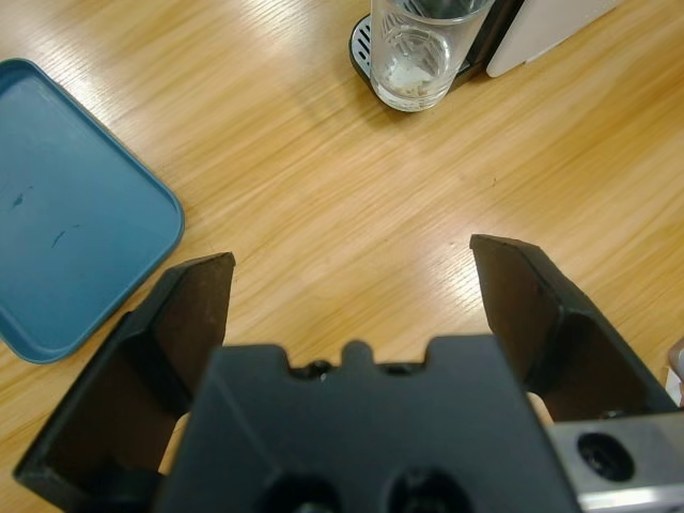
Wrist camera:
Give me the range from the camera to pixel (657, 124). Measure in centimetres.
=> 27.6
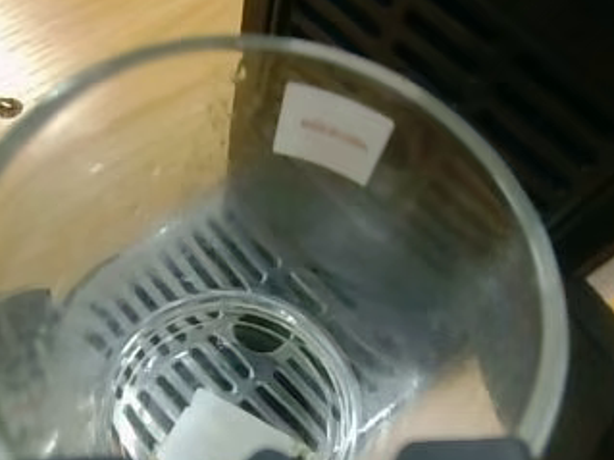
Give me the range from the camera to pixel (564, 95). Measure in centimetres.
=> 8.7
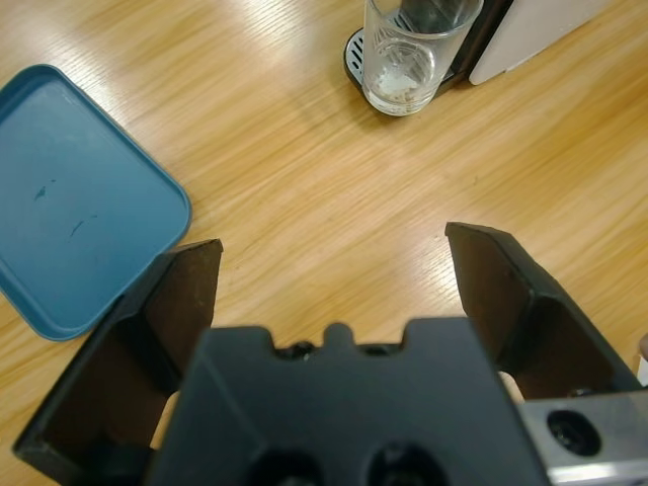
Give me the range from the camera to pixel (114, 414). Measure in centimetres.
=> 6.7
